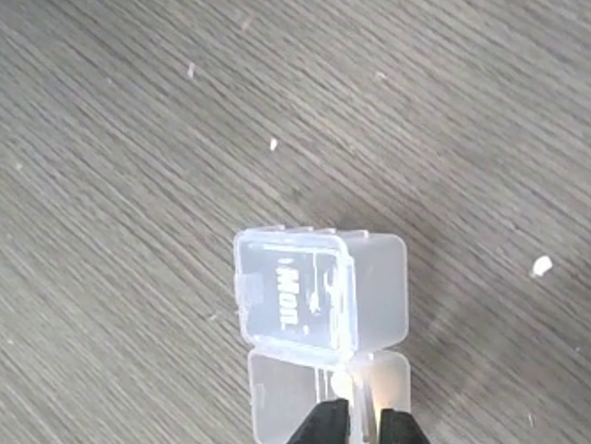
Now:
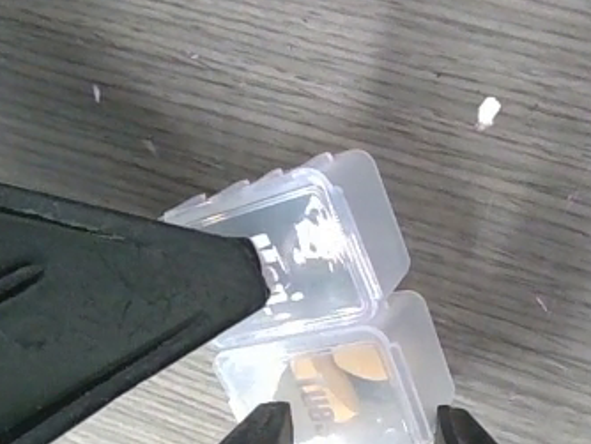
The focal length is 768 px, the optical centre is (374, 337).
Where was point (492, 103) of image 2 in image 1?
[546, 261]
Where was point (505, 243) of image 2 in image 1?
[519, 364]
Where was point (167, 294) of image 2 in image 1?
moved
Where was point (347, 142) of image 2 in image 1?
[435, 248]
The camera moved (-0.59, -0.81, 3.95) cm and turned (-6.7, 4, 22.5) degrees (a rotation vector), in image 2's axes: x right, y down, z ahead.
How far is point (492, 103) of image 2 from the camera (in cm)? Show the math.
Match in image 1: (546, 261)
Lens distortion: small
Without the rotation = (546, 261) rotated by (6.7, -4, -22.5) degrees = (435, 122)
Disparity in x = 435 - 492 = -57 px
Pixels from centre = 435 - 374 = 61 px
Depth = (focal length × move right - pixels from centre × move ahead) / disparity = (768 × (-0.59) - 61 × 3.95) / (-57) = (-453.12 - 240.95) / (-57) = -694.07 / (-57) = 12.2 cm
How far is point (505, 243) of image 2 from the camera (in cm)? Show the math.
Match in image 1: (519, 364)
Lens distortion: small
Without the rotation = (519, 364) rotated by (6.7, -4, -22.5) degrees = (448, 229)
Disparity in x = 448 - 505 = -57 px
Pixels from centre = 448 - 374 = 74 px
Depth = (focal length × move right - pixels from centre × move ahead) / disparity = (768 × (-0.59) - 74 × 3.95) / (-57) = (-453.12 - 292.3) / (-57) = -745.42 / (-57) = 13.1 cm
